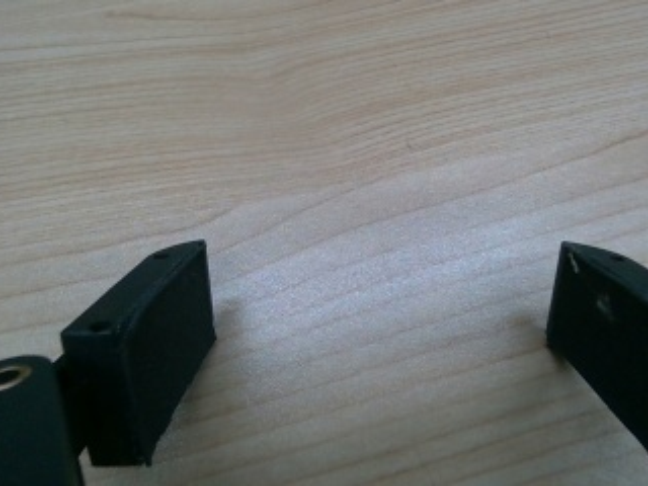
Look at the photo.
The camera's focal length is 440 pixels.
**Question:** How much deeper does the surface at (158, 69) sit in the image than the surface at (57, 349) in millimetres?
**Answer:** It's 43 millimeters deeper.

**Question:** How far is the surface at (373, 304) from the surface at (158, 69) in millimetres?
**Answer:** Estimated: 106 millimeters.

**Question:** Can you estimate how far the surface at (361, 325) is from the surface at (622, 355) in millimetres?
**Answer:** Straight line: 53 millimeters.

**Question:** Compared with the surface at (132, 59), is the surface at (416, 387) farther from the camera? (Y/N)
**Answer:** N

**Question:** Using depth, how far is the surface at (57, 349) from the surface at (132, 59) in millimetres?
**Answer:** It comes to 98 millimeters.

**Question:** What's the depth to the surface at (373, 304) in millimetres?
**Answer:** Roughly 107 millimeters.

